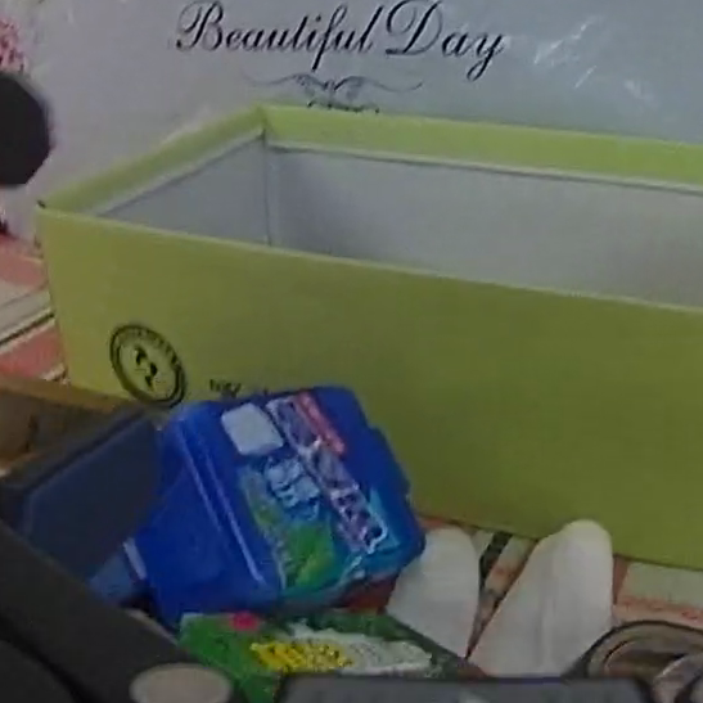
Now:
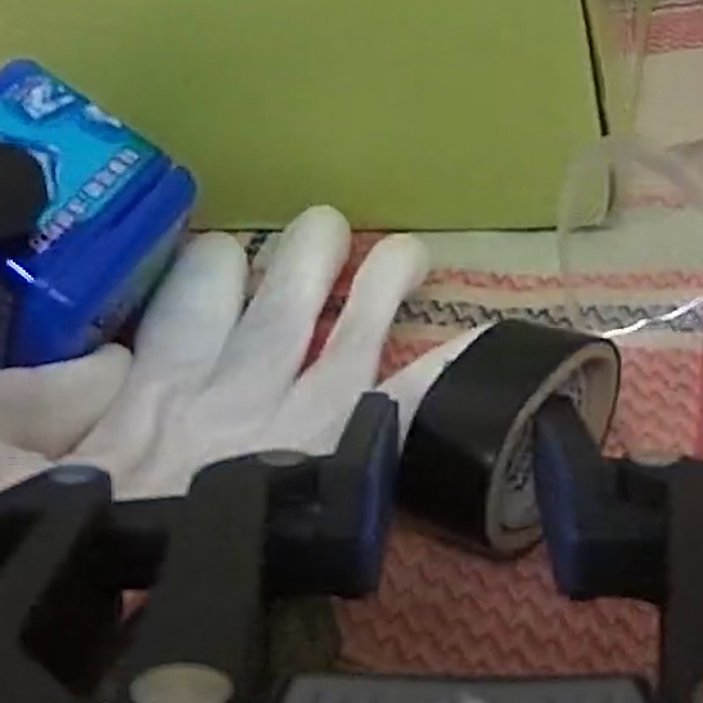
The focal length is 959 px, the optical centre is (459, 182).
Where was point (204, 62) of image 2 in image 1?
[509, 398]
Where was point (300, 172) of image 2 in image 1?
[559, 498]
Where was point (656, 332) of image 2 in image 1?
out of view
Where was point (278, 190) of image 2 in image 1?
[532, 507]
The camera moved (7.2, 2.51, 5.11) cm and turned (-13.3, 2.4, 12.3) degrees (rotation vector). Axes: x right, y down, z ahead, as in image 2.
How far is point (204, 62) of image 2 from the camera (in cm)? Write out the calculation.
Same point in image 1: (509, 398)
Lens distortion: too large to triangulate
Depth: about 23.0 cm
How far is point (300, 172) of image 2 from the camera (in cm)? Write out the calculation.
Same point in image 1: (559, 498)
Lens distortion: too large to triangulate
Depth: about 24.4 cm
